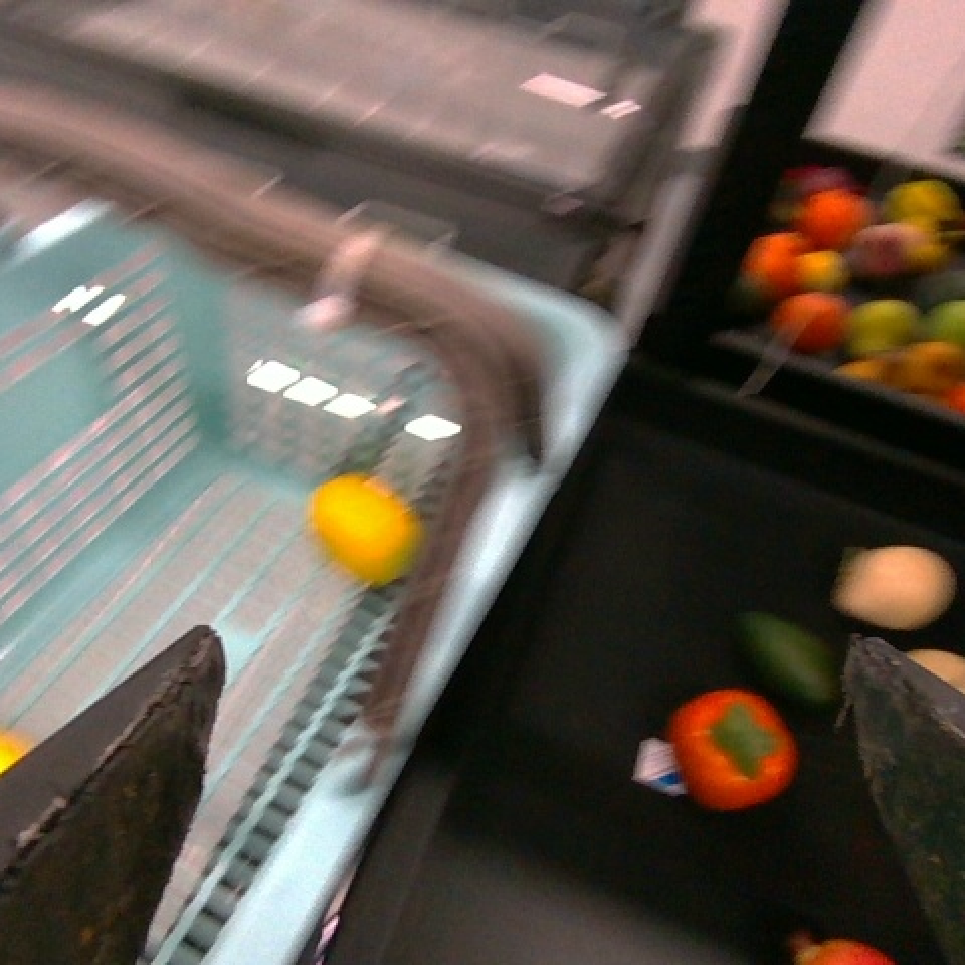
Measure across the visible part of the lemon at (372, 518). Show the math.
Physical size ~ 5.6 cm
Opposite edges: (333, 558), (395, 495)
Size in the image = sqrt((395 - 333)**2 + (558 - 495)**2) = 88 px
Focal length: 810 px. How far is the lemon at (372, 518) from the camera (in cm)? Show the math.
Depth = focal length * physical size / size in the image = 810 * 5.6 / 88 = 51.5 cm
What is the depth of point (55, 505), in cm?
44.8
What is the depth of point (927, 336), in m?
1.00
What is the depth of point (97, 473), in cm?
46.3
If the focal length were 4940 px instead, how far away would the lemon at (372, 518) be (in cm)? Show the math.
Depth = focal length * physical size / size in the image = 4940 * 5.6 / 88 = 314.4 cm
